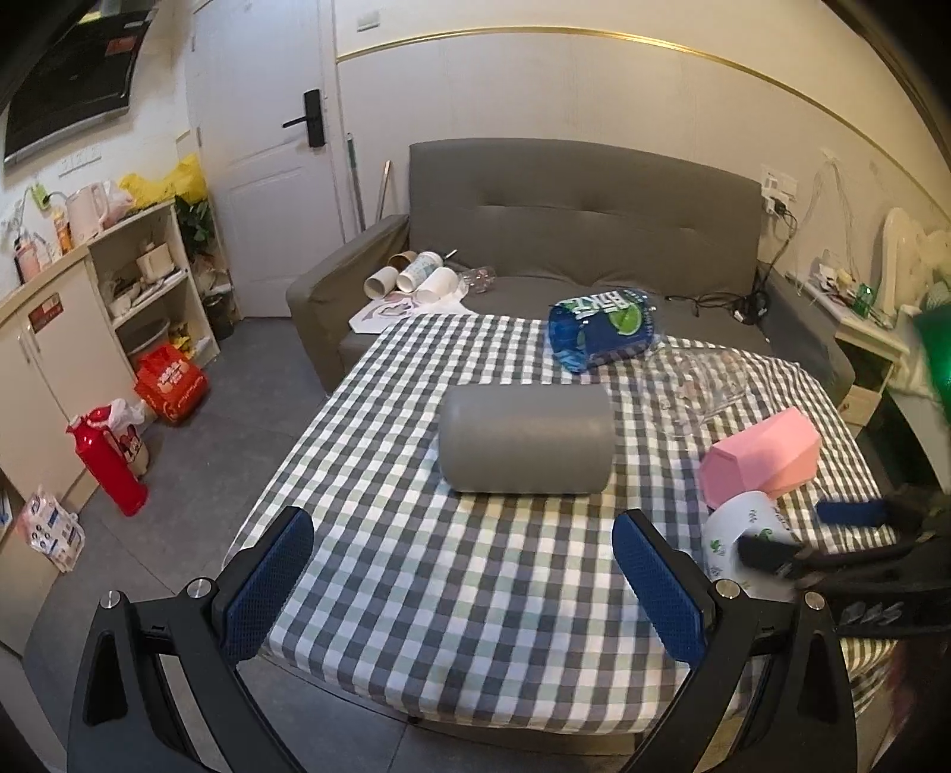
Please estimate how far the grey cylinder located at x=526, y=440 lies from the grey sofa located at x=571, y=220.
97.8 cm
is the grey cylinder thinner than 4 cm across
no
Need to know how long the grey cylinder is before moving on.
10.0 cm
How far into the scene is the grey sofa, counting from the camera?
94.2 cm
